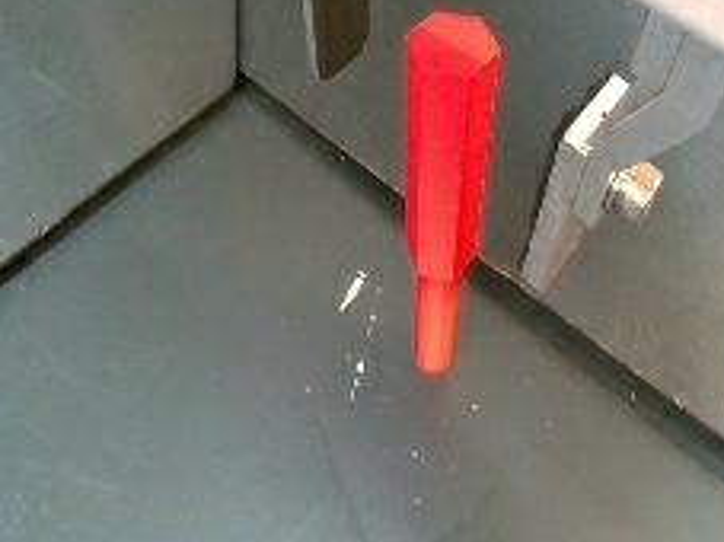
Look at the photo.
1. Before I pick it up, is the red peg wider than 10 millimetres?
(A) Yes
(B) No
A
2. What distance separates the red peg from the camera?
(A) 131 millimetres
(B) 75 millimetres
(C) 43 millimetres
A
